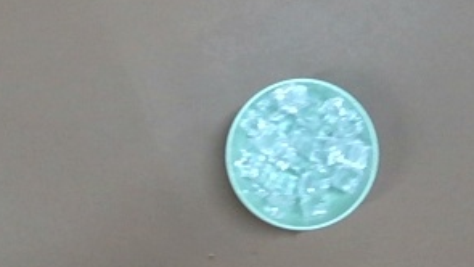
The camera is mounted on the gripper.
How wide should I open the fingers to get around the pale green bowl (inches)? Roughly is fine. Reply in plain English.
Somewhere near 5 in.
